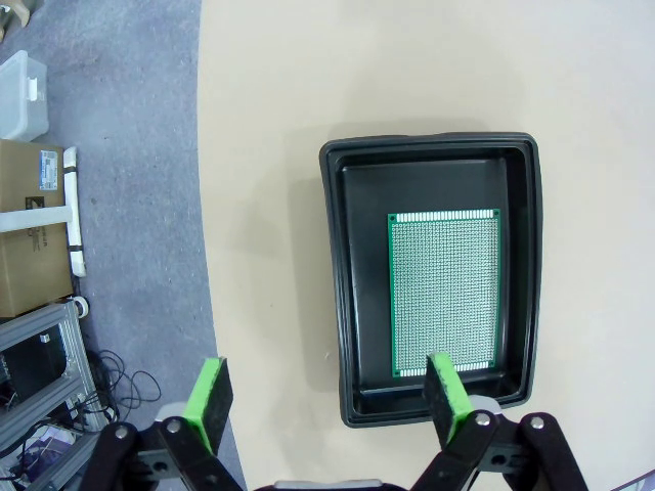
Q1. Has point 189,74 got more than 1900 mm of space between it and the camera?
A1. No.

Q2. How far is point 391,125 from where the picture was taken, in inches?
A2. 9.2 in.

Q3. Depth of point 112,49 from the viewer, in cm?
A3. 105.9 cm.

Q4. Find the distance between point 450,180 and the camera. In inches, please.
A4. 9.2 in.

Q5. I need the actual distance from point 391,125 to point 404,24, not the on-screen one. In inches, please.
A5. 3.1 in.

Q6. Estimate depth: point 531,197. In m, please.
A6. 0.208 m.

